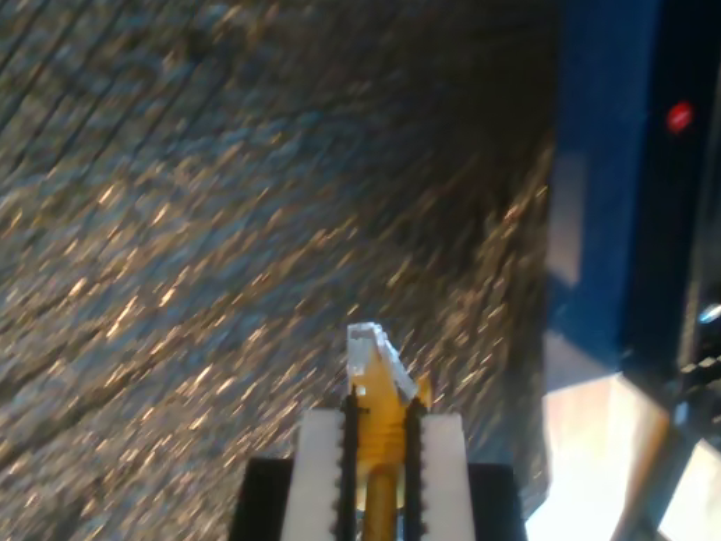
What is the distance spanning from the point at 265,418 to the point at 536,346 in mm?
133

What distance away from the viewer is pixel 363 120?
30.9cm

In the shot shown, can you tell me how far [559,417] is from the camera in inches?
19.13

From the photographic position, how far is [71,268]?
0.931ft

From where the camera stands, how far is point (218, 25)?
0.266m

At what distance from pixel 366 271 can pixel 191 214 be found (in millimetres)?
76

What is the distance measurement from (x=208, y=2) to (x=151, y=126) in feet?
0.141

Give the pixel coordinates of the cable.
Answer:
[380, 476]

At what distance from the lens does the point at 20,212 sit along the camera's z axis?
0.268 meters

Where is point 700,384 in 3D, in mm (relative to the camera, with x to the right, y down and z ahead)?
(180, 60, 449)

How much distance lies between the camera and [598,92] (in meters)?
0.400

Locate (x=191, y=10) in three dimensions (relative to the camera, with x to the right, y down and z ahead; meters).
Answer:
(-0.051, -0.079, 0.260)

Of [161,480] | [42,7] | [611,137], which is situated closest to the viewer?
[42,7]

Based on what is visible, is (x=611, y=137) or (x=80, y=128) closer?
(x=80, y=128)

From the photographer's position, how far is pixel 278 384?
0.333 meters

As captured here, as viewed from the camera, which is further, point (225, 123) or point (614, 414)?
point (614, 414)

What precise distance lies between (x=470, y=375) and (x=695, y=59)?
184 mm

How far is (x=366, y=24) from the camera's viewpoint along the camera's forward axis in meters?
0.289
